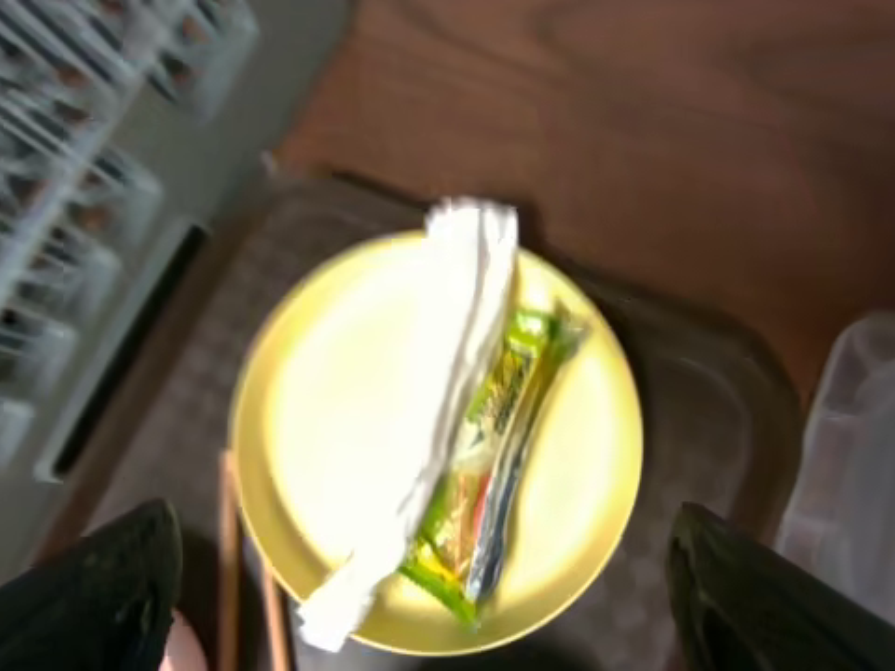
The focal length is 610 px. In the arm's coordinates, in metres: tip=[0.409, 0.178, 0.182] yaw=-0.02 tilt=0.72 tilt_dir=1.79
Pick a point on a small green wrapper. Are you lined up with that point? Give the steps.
Small green wrapper: at (495, 457)
Spot straight below the gripper: (499, 520)
Error right in the picture: about -0.002 m
Error up in the picture: about 0.027 m
Picture right, in the arm's axes = (cos(yaw), sin(yaw)) = (cos(-0.02), sin(-0.02)) = (1.000, -0.020)
Picture up, in the arm's axes = (-sin(yaw), cos(yaw)) = (0.020, 1.000)
Move = error right * picture right + error up * picture up = -0.002 * (1.000, -0.020) + 0.027 * (0.020, 1.000) = (-0.001, 0.027) m
Target = tip + move = (0.409, 0.178) + (-0.001, 0.027) = (0.408, 0.205) m
Length of the move = sqrt((-0.001)^2 + 0.027^2) = 0.027 m
Lined up (within 0.02 m)? 0.027 >= 0.02, so no
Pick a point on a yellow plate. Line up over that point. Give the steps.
Yellow plate: at (330, 429)
Spot straight below the gripper: (499, 520)
Error right in the picture: about -0.082 m
Error up in the picture: about 0.041 m
Picture right, in the arm's axes = (cos(yaw), sin(yaw)) = (cos(-0.02), sin(-0.02)) = (1.000, -0.020)
Picture up, in the arm's axes = (-sin(yaw), cos(yaw)) = (0.020, 1.000)
Move = error right * picture right + error up * picture up = -0.082 * (1.000, -0.020) + 0.041 * (0.020, 1.000) = (-0.081, 0.043) m
Target = tip + move = (0.409, 0.178) + (-0.081, 0.043) = (0.328, 0.221) m
Length of the move = sqrt((-0.081)^2 + 0.043^2) = 0.092 m
Already lined up (within 0.02 m)? 0.092 >= 0.02, so no
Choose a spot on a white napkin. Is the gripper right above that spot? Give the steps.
White napkin: at (450, 375)
Spot straight below the gripper: (499, 520)
Error right in the picture: about -0.017 m
Error up in the picture: about 0.060 m
Picture right, in the arm's axes = (cos(yaw), sin(yaw)) = (cos(-0.02), sin(-0.02)) = (1.000, -0.020)
Picture up, in the arm's axes = (-sin(yaw), cos(yaw)) = (0.020, 1.000)
Move = error right * picture right + error up * picture up = -0.017 * (1.000, -0.020) + 0.060 * (0.020, 1.000) = (-0.016, 0.060) m
Target = tip + move = (0.409, 0.178) + (-0.016, 0.060) = (0.393, 0.238) m
Length of the move = sqrt((-0.016)^2 + 0.060^2) = 0.062 m
Lined up (within 0.02 m)? 0.062 >= 0.02, so no
